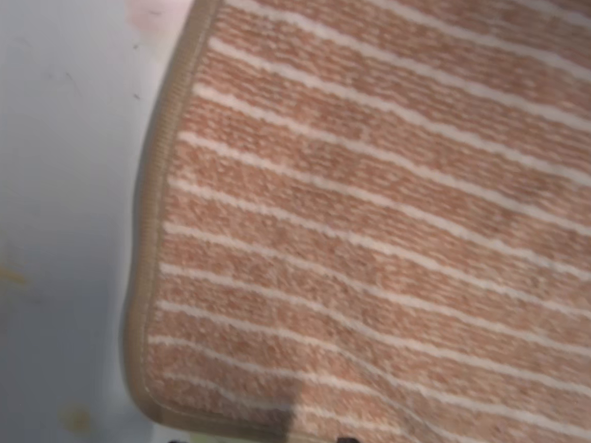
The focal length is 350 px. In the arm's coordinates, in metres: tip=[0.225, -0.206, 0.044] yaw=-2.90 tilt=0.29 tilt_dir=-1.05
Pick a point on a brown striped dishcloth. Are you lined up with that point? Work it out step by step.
Brown striped dishcloth: at (454, 259)
Where the gripper would land: (272, 372)
Gap right in the image ~ 0.059 m
Gap up in the image ~ 0.040 m
Image right, in the arm's axes = (cos(yaw), sin(yaw)) = (cos(-2.90), sin(-2.90)) = (-0.971, -0.239)
Image up, in the arm's axes = (-sin(yaw), cos(yaw)) = (0.239, -0.971)
Move = gap right * image right + gap up * image up = 0.059 * (-0.971, -0.239) + 0.040 * (0.239, -0.971) = (-0.048, -0.053) m
Goal = tip + move = (0.225, -0.206) + (-0.048, -0.053) = (0.177, -0.259) m
Length of the move = sqrt((-0.048)**2 + (-0.053)**2) = 0.072 m
Lined up (within 0.02 m)? 0.072 >= 0.02, so no
